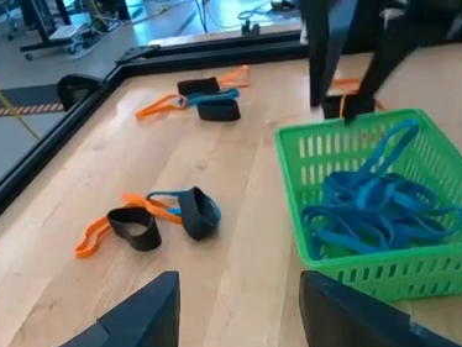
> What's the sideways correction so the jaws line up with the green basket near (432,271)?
right 11.5 centimeters
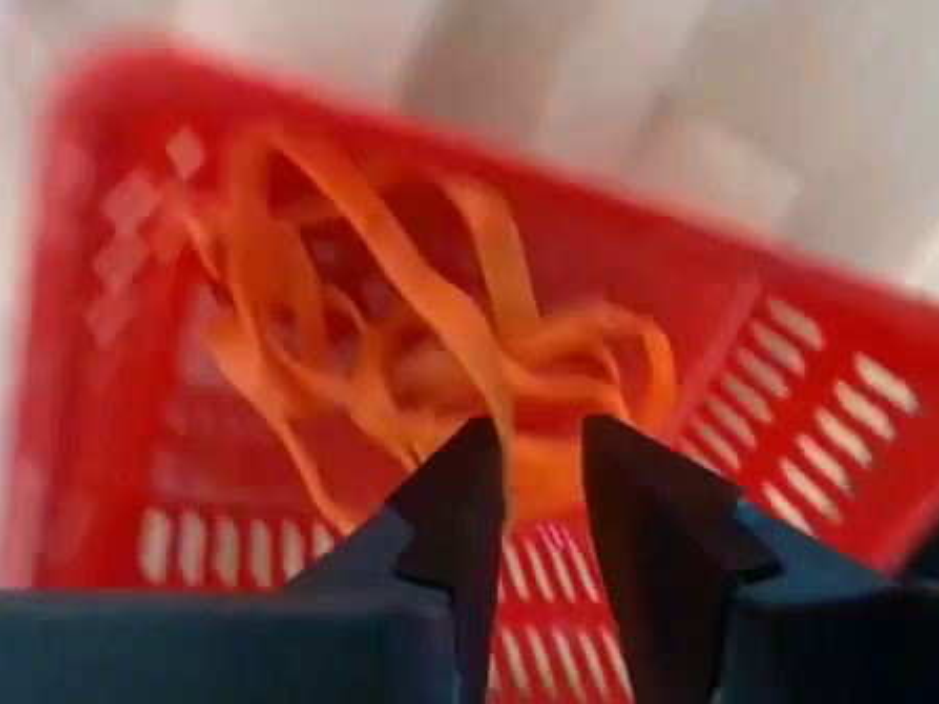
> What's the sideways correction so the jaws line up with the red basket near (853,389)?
right 6.9 centimeters
